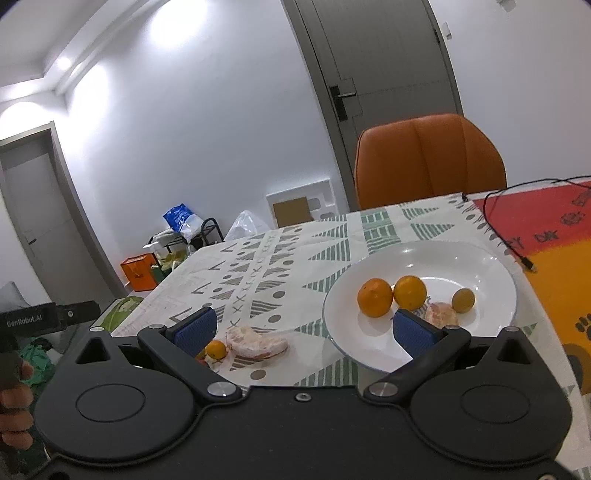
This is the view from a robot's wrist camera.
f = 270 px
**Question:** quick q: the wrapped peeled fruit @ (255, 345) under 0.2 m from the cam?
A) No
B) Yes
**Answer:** A

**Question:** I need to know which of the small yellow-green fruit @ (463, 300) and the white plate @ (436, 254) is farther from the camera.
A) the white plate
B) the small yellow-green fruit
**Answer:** A

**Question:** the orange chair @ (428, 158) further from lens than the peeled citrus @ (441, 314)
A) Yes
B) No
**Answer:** A

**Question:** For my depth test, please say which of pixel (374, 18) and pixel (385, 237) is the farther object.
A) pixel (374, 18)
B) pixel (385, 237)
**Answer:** A

